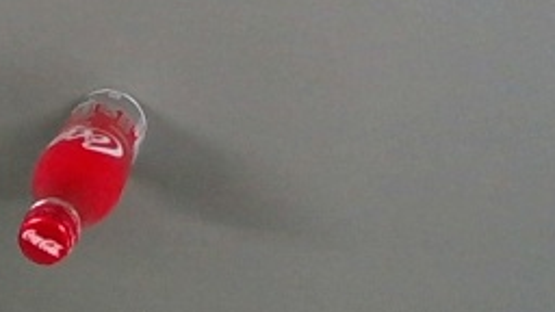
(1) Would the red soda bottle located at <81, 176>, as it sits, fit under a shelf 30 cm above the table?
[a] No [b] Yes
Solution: [b]
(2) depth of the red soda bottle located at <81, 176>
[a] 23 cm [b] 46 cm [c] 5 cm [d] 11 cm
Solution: [b]
